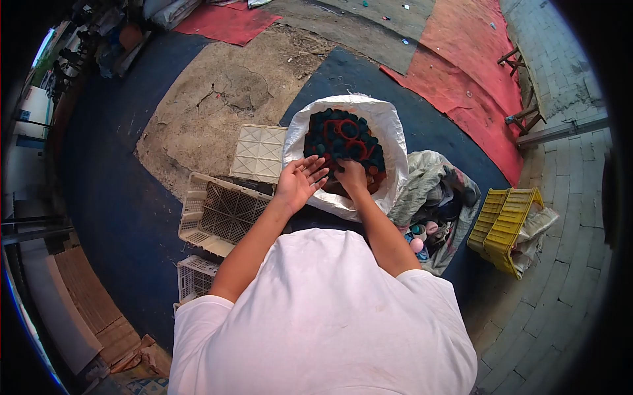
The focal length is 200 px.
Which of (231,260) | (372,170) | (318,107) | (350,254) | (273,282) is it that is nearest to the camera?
(273,282)

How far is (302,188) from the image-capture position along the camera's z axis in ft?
1.61

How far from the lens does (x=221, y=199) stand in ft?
3.40

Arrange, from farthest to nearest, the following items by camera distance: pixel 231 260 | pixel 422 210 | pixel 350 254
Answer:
pixel 422 210
pixel 231 260
pixel 350 254

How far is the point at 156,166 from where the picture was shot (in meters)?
1.49

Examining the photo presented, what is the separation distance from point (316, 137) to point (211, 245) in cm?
72.2

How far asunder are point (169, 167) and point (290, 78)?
131.3 centimetres

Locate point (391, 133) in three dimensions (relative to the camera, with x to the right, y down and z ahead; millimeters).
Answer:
(226, -181, 507)

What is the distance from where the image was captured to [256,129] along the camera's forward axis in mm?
1145

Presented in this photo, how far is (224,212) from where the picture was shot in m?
1.03

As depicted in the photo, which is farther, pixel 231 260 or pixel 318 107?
pixel 318 107

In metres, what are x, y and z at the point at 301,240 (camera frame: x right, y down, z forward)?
(-0.016, 0.083, 0.393)

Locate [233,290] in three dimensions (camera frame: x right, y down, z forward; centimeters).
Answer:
(-15.7, 19.0, 36.8)

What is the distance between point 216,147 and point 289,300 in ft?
5.00

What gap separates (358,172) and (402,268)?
295mm

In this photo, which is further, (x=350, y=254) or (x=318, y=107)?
(x=318, y=107)

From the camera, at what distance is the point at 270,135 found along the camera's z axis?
1158 mm

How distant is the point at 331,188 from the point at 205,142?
129.7 centimetres

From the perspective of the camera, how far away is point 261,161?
1.15 metres

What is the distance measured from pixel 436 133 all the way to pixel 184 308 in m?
1.93

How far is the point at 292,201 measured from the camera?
452 mm

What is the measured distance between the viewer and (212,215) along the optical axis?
1041mm

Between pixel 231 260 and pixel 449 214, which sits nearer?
pixel 231 260
